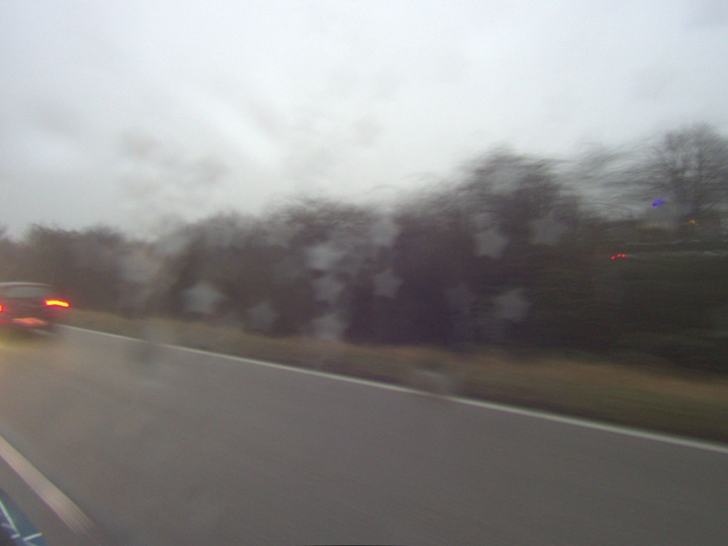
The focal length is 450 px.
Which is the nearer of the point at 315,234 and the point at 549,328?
the point at 549,328

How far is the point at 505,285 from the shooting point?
9.53 metres

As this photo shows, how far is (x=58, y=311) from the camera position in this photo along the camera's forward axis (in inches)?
392

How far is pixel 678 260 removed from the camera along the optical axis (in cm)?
807

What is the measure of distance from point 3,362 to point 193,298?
9697 mm

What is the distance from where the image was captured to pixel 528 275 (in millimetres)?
8916

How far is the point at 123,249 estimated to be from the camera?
25.0m

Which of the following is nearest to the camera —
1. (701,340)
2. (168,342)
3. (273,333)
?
(701,340)

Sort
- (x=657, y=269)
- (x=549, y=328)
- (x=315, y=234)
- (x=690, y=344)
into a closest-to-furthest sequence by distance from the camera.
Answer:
(x=690, y=344) → (x=657, y=269) → (x=549, y=328) → (x=315, y=234)

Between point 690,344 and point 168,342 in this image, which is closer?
point 690,344

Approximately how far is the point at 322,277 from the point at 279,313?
219 centimetres

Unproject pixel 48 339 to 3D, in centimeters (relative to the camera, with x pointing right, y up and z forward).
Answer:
(-687, -141, 977)

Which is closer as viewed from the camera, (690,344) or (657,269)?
(690,344)

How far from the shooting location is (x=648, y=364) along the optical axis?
7.98 meters

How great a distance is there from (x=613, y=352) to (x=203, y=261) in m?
15.9

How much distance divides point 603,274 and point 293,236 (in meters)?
10.5

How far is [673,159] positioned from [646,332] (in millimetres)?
5039

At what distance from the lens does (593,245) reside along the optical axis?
9.32 metres

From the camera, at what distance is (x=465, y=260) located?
1063 cm

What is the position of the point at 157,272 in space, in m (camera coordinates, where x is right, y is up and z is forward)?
(-10.09, 0.04, 21.95)

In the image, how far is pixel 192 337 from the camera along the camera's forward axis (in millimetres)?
11390

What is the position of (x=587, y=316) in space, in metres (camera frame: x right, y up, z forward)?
(4.33, -0.83, 8.88)

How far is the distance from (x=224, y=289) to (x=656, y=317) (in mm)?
14034
